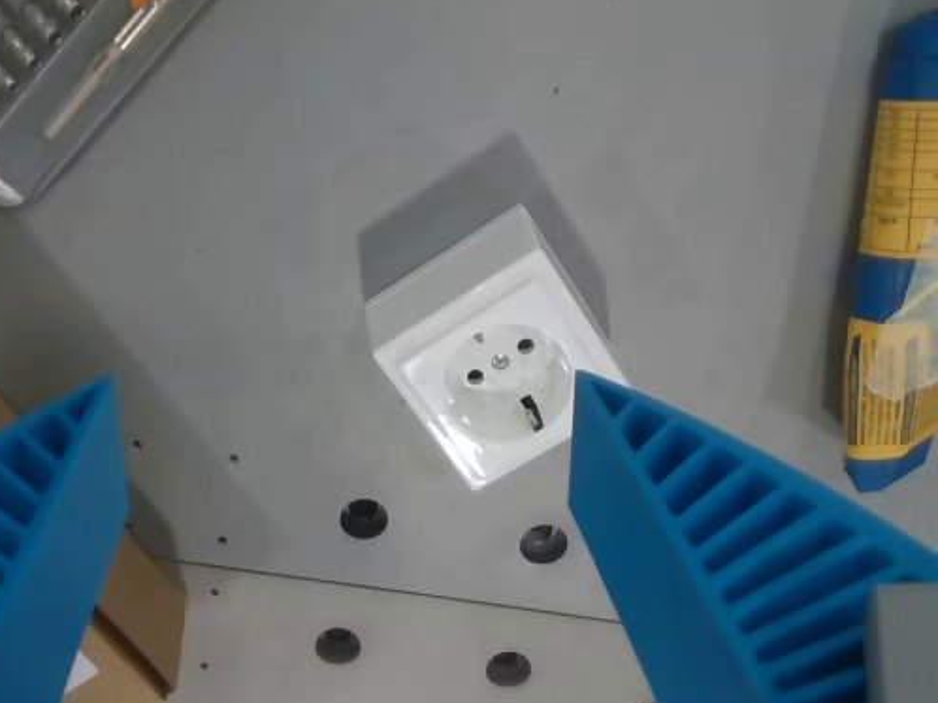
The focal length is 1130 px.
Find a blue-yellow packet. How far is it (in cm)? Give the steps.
Location: (889, 394)
Edge pixels: (890, 55), (890, 483)
Span in pixels = 483 - 55 = 428 px
Physical span ≈ 14.0 cm
Distance from the camera = focal length × physical span / span in pixels = 1130 × 14.0 / 428 = 37.0 cm
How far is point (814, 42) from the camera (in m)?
0.359
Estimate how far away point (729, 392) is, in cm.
41.2
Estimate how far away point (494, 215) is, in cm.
38.2
